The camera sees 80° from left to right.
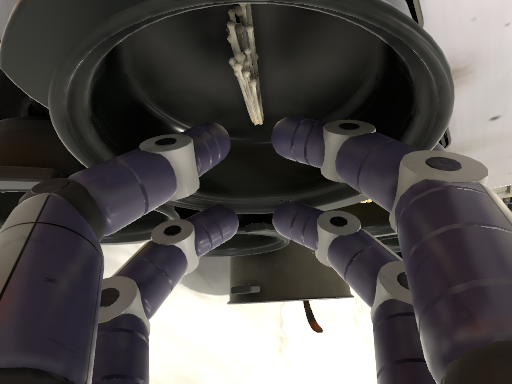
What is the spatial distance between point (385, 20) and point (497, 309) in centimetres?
8.0

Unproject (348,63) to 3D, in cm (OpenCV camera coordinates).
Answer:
(5.6, -7.8, 18.7)

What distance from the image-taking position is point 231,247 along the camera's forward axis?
0.525 meters

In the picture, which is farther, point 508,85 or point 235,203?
point 508,85

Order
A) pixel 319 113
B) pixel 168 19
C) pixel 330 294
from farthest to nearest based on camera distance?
pixel 330 294 → pixel 319 113 → pixel 168 19

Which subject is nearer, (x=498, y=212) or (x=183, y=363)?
(x=498, y=212)

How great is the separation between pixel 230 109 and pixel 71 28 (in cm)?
13.9

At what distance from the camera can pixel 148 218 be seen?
0.362m

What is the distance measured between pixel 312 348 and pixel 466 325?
1044 millimetres

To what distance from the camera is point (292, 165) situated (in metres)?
0.252

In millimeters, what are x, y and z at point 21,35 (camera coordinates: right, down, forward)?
(-72, -48, 94)

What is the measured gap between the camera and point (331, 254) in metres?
0.175

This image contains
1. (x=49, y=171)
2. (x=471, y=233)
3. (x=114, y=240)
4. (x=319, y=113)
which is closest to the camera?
(x=471, y=233)

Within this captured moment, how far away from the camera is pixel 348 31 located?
166 millimetres

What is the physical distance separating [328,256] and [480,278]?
0.116m

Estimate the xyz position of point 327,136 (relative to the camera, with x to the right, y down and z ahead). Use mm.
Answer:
(36, -28, 154)

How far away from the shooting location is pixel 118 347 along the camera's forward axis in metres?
0.120

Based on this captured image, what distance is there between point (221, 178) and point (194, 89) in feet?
0.242

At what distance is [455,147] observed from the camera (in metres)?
0.392

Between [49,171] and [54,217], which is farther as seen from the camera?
[49,171]

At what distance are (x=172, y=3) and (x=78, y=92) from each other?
0.068m

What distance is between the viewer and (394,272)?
0.480 feet

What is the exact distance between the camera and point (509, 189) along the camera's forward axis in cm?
63.8
